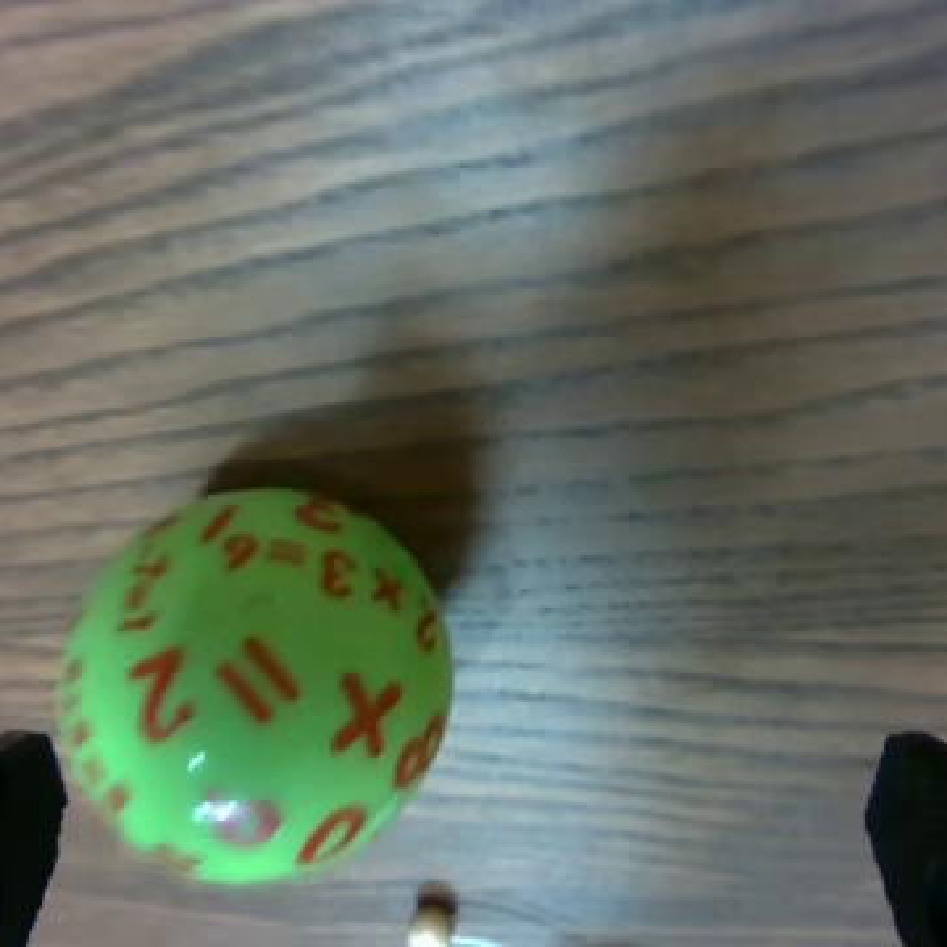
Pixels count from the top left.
1. width check, the green numbered ball located at [259, 672] vs 40 mm: is it wider
Format: JSON
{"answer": true}
2. Find the depth of the green numbered ball located at [259, 672]. Give it in millimetres. Format: JSON
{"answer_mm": 119}
